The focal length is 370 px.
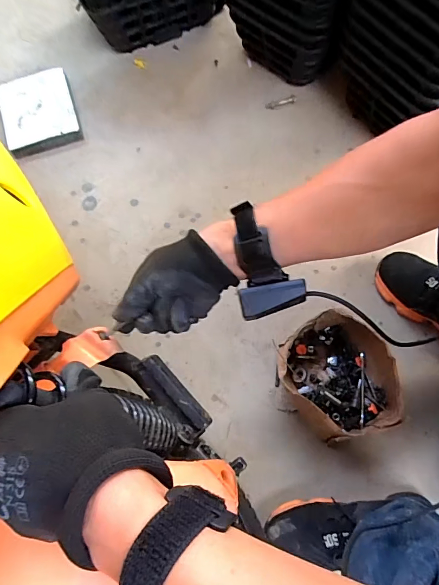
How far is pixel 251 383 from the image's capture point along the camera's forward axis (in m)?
0.653

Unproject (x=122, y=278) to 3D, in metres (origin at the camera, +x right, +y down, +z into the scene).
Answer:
(-0.188, -0.018, 0.766)

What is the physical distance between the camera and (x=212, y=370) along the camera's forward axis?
0.669 meters

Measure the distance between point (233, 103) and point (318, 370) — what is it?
641mm

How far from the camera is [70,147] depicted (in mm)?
908

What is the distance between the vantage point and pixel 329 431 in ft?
1.744

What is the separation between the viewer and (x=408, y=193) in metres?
0.314

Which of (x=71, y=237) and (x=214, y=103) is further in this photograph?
(x=214, y=103)

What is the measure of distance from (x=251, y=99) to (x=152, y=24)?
0.276 metres

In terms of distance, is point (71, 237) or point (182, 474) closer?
point (182, 474)

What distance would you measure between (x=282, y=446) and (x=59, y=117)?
835 millimetres

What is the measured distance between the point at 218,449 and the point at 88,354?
318 millimetres

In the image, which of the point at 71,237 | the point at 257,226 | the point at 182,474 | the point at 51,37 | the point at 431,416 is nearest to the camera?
the point at 182,474

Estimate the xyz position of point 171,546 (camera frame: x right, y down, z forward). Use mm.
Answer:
(-21, 109, 142)

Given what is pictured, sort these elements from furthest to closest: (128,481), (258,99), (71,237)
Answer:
(258,99), (71,237), (128,481)

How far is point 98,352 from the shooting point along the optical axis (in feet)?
1.293

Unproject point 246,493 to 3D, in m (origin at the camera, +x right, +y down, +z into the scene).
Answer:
(0.045, 0.338, 0.561)

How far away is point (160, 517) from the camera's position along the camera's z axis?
154 millimetres

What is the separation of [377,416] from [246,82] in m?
0.797

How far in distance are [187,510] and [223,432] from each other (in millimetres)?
468

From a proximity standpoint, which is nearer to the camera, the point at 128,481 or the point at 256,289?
the point at 128,481

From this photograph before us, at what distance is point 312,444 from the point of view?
0.591m

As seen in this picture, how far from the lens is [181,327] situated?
0.409m
